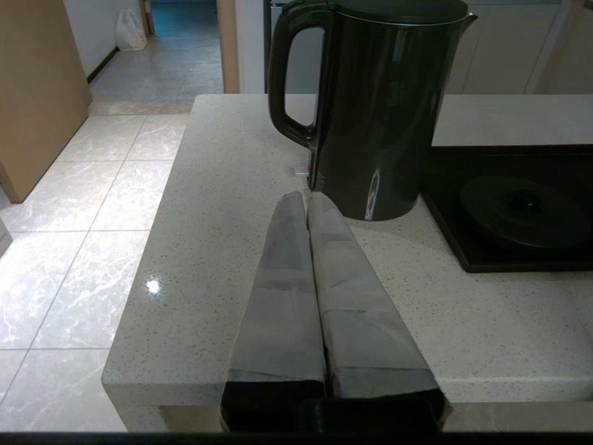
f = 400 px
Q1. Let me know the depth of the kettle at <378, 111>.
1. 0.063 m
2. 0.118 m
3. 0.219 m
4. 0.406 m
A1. 4.

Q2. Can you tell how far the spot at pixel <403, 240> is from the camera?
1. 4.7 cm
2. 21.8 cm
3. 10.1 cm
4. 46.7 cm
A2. 4.

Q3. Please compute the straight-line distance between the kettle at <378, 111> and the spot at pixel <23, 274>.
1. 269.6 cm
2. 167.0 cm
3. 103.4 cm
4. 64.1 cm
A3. 2.

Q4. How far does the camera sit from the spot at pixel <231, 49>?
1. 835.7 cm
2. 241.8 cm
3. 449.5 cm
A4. 2.

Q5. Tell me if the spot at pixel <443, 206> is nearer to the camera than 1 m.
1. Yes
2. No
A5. 1.

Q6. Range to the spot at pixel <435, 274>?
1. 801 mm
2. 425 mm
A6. 2.

